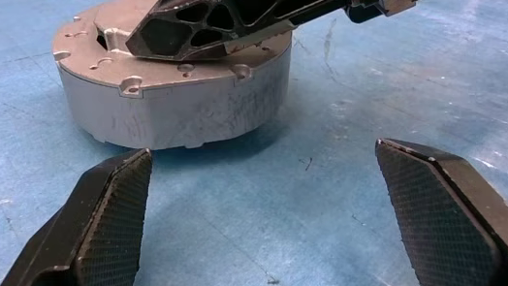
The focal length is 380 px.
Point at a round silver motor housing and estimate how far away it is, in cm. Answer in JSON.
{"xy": [132, 102], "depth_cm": 11.8}
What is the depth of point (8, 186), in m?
0.12
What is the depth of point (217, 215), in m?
0.12
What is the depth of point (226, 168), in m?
0.13
